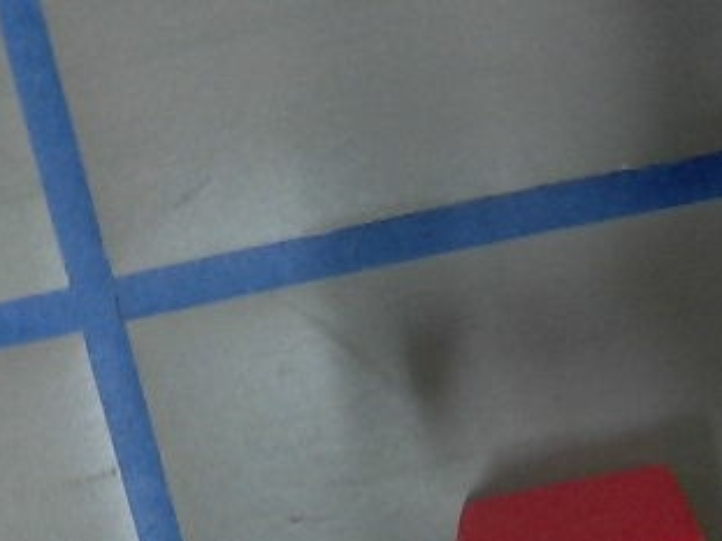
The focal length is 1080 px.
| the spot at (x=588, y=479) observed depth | 9.2 in |
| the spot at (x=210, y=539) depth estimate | 9.8 in |
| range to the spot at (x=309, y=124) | 9.3 in |
